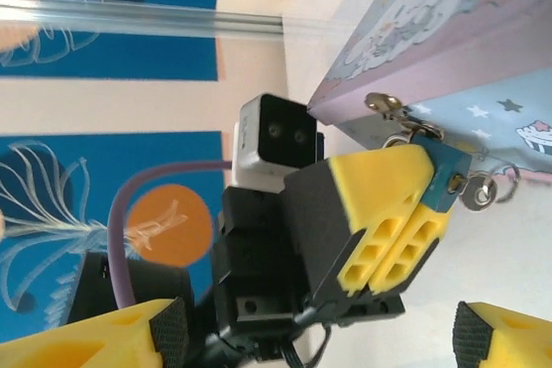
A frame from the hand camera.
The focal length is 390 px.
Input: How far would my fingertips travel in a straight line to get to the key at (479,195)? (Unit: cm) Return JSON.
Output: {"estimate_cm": 11.7}
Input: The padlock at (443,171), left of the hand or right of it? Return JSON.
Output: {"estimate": "right"}
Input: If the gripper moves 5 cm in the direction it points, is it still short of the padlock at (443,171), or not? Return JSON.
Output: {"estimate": true}
